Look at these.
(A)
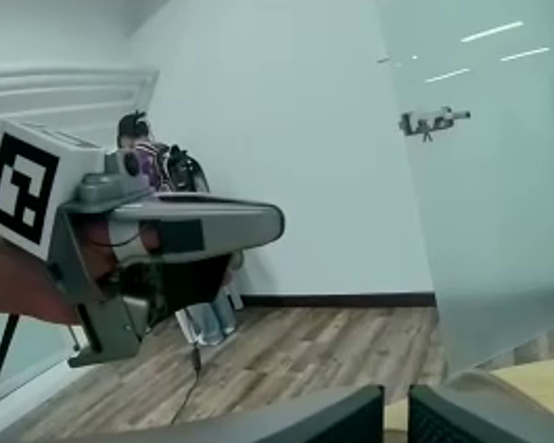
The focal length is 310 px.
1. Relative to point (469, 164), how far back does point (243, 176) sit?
~4.4 ft.
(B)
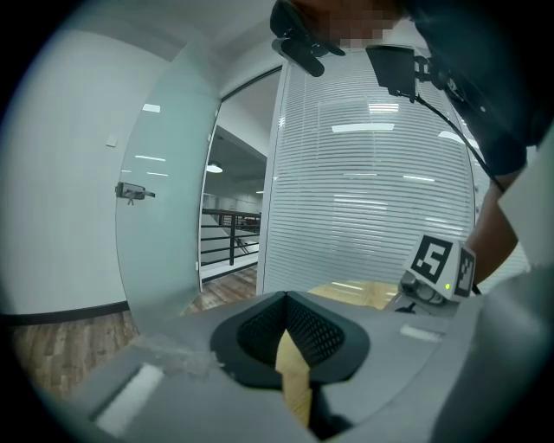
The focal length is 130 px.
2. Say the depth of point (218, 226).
~5.7 ft.
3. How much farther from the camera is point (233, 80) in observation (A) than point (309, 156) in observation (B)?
4.7 ft.
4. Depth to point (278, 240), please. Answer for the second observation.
~2.4 ft.
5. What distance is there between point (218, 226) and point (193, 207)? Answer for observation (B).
~2.1 ft.
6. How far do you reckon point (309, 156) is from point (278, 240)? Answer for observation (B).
~1.6 ft.
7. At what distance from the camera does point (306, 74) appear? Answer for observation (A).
~5.8 ft.
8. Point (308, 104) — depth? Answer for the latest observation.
~2.1 ft.
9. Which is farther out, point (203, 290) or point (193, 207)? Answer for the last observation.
Point (203, 290).
